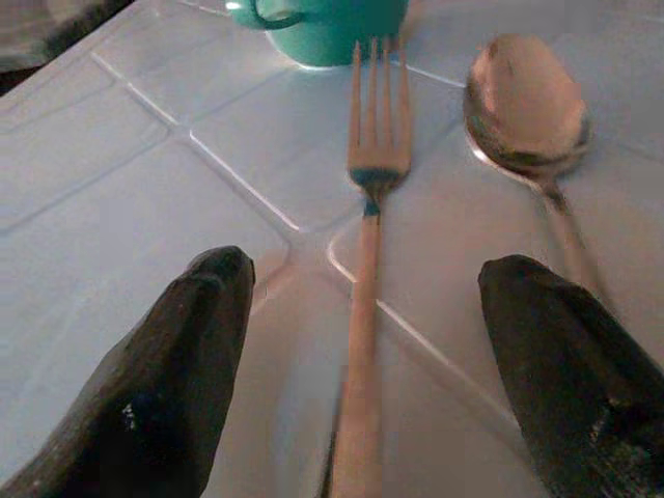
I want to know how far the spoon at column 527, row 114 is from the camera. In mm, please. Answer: 135 mm
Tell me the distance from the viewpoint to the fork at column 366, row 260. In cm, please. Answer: 12.0 cm
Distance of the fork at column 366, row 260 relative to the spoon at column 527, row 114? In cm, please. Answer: 7.2 cm
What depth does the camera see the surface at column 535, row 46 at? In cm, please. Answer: 14.2 cm
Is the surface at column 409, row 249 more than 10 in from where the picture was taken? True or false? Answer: false
